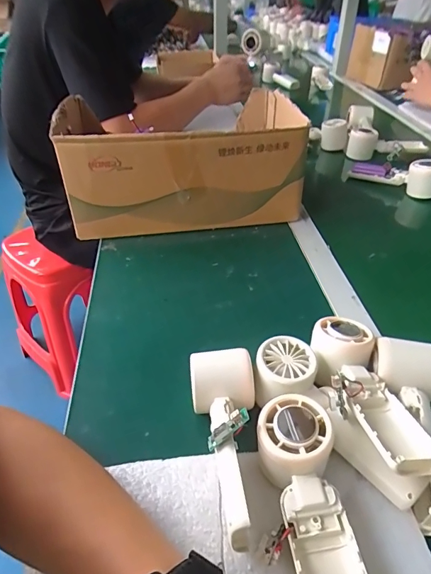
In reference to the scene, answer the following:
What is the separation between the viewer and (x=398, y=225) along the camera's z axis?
30.89 inches

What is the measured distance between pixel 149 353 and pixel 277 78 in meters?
1.249

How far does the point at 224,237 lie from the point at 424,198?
15.43 inches

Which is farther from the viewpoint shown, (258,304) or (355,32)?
(355,32)

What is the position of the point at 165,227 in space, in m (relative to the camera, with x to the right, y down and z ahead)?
(-0.077, -0.092, 0.627)

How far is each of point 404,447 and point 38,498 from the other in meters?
0.255

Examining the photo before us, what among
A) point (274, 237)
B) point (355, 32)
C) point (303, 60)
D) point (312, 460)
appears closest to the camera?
point (312, 460)

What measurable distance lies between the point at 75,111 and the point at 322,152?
544mm

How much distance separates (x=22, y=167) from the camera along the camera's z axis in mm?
937

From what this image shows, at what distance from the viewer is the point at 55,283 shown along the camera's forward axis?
108.2 centimetres

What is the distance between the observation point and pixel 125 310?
501 millimetres

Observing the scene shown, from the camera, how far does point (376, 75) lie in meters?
1.329

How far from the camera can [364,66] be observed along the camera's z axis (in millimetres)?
1379

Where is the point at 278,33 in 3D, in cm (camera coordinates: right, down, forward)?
(34.8, -140.7, 225.9)

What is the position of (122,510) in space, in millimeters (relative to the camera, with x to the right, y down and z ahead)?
(-60, 144, 262)

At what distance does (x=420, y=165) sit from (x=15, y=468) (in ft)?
2.412

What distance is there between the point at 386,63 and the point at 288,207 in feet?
3.163

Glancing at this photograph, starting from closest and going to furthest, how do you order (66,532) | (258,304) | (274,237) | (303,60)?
(66,532) → (258,304) → (274,237) → (303,60)

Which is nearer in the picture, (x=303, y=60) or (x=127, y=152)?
(x=127, y=152)

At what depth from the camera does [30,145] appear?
896mm

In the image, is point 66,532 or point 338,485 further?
point 338,485

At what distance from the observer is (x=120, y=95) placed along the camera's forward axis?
84.2 centimetres

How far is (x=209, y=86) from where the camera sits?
91.1 cm
